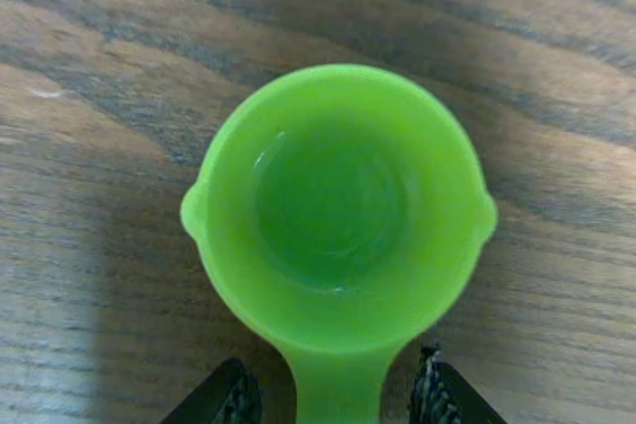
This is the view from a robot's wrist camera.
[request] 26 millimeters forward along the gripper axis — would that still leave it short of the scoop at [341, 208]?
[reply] no
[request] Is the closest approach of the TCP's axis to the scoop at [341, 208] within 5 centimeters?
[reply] yes
